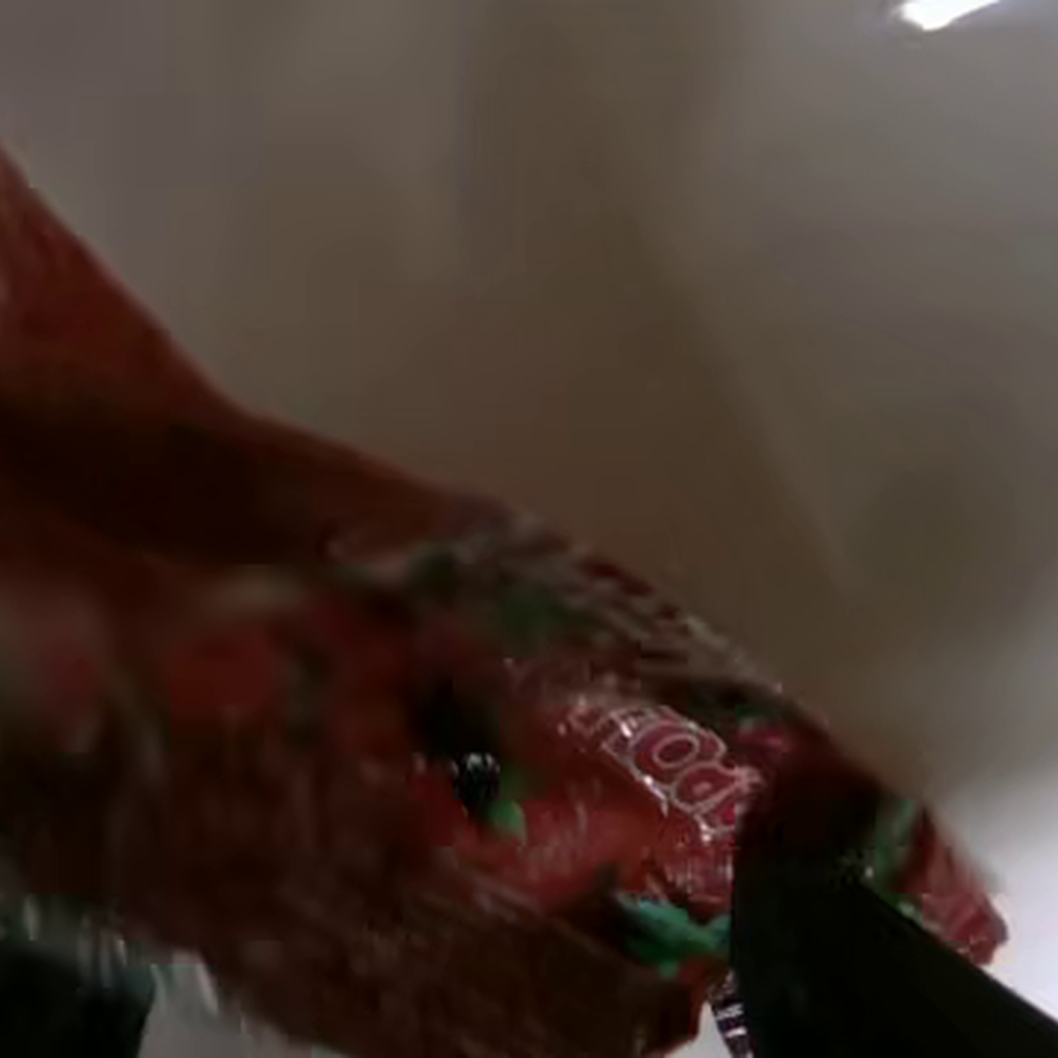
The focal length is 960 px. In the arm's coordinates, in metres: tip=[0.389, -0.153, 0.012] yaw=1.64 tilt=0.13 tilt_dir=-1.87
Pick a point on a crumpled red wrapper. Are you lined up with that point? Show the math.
Crumpled red wrapper: pixel (483, 733)
Where the gripper would land: (446, 869)
Offset right in the picture ≈ 0.003 m
Offset up in the picture ≈ 0.017 m
Picture right, in the arm's axes = (cos(yaw), sin(yaw)) = (cos(1.64), sin(1.64)) = (-0.069, 0.998)
Picture up, in the arm's axes = (-sin(yaw), cos(yaw)) = (-0.998, -0.069)
Move = offset right * picture right + offset up * picture up = 0.003 * (-0.069, 0.998) + 0.017 * (-0.998, -0.069) = (-0.017, 0.002) m
Target = tip + move = (0.389, -0.153) + (-0.017, 0.002) = (0.372, -0.151) m
Length of the move = sqrt((-0.017)^2 + 0.002^2) = 0.017 m
Lined up (within 0.02 m)? 0.017 < 0.02, so yes
